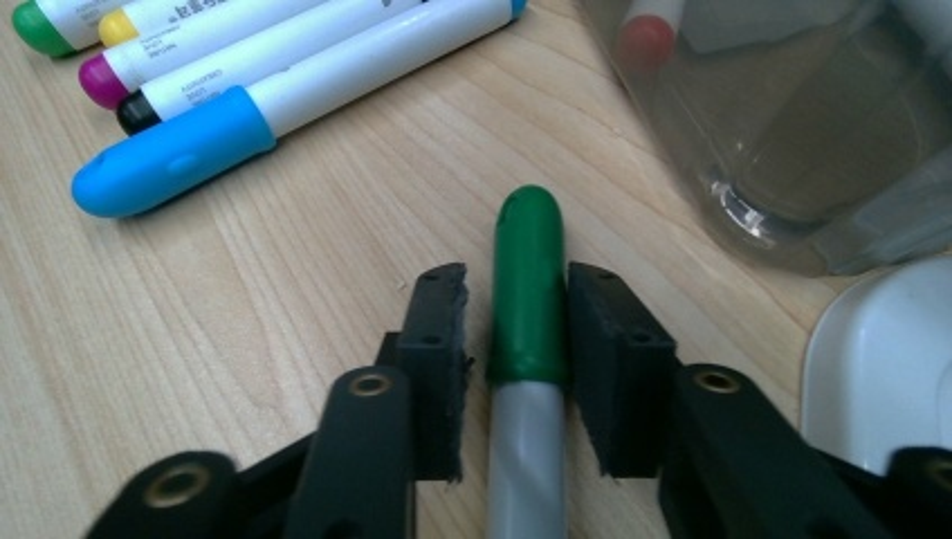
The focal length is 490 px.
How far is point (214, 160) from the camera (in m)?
0.121
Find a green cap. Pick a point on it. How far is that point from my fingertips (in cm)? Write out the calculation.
Where the fingertips would meet: at (513, 298), depth ≈ 11.2 cm
Green cap: at (531, 355), depth ≈ 8.2 cm
Ahead = object depth - fingertip depth = 8.2 - 11.2 = -3.0 cm
Right of the fingertips ≈ 0.0 cm
Down from the fingertips ≈ 0.8 cm
Total distance = sqrt(ahead^2 + right^2 + down^2) = sqrt((-3.0)^2 + 0.0^2 + 0.8^2) = 3.1 cm
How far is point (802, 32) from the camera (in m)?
0.079
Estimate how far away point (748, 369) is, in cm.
10.9
